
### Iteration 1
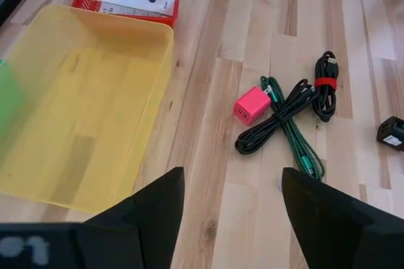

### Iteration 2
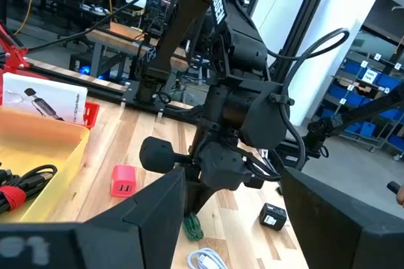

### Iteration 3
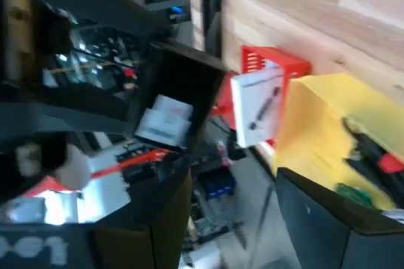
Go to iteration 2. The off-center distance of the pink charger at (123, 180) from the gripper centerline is 0.146 m left.
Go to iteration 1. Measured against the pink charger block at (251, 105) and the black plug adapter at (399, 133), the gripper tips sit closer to the pink charger block.
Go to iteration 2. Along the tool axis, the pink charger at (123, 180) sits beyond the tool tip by 0.223 m.
